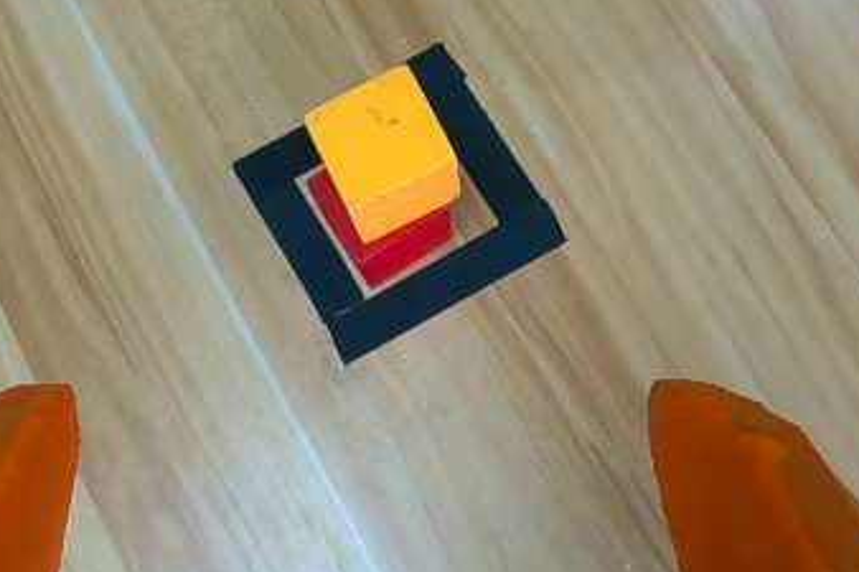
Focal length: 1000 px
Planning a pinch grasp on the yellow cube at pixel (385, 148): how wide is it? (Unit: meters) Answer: Approximately 0.040 m.
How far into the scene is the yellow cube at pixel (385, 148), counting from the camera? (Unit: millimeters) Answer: It's 335 mm away.
